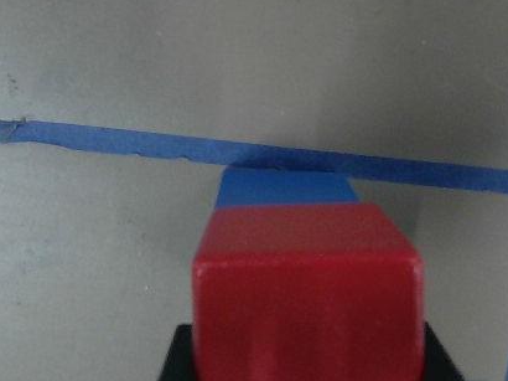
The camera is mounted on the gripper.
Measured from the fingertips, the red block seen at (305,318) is 3.3 cm away.
